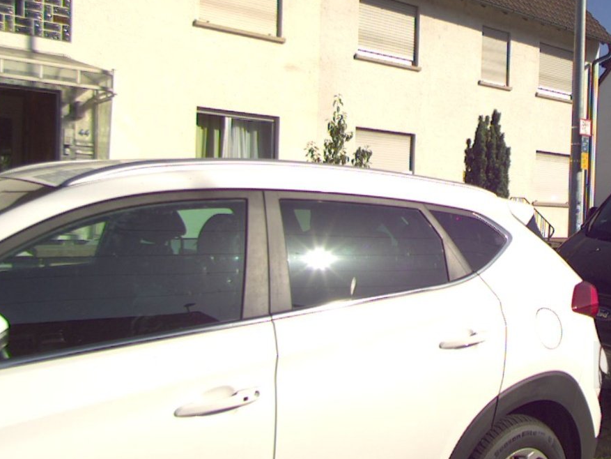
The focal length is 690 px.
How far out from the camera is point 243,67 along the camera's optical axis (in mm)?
12657

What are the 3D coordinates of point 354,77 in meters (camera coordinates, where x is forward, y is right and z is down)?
(13.85, 1.00, -2.93)

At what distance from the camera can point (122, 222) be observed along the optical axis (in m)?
2.00

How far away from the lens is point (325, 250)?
95.1 inches

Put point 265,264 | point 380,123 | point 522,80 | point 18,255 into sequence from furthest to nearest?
1. point 522,80
2. point 380,123
3. point 265,264
4. point 18,255

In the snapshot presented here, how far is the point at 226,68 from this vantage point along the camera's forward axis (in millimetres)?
12488

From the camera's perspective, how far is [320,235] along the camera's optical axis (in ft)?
8.05

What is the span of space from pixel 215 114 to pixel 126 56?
1.85m

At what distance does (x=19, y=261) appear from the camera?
1.91 metres

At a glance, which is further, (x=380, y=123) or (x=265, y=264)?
(x=380, y=123)

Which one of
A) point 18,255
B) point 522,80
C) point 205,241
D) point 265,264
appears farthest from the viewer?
point 522,80

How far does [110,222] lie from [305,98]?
11.5m

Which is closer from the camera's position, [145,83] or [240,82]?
[145,83]

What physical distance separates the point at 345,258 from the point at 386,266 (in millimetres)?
179

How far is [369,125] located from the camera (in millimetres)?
14168

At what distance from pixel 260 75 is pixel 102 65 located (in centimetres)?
271

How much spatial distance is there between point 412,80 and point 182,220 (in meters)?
13.1

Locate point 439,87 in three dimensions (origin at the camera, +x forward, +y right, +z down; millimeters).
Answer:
(15056, 2989, -3036)

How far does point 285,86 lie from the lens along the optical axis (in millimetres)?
13070

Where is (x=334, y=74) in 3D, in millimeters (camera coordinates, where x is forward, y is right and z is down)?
(13617, 594, -2920)

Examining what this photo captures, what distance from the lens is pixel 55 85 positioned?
11134 mm

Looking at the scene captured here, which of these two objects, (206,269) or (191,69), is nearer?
(206,269)

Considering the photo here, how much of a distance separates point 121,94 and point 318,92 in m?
3.65
